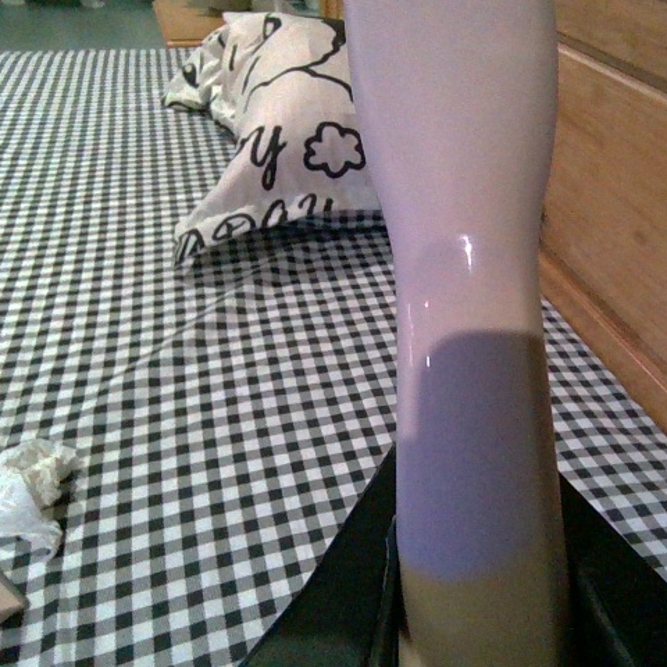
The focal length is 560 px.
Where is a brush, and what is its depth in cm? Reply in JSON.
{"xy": [464, 278], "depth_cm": 8.0}
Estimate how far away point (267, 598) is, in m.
0.345
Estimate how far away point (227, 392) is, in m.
0.475
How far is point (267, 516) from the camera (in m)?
0.389
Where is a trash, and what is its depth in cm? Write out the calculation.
Pixel: (25, 495)
Edge pixels: (15, 537), (35, 439)
Size in pixels = sqrt((35 - 15)^2 + (537 - 439)^2) = 100 px
Real size: about 6.8 cm
Depth = focal length * real size / size in pixels = 560 * 6.8 / 100 = 38.1 cm
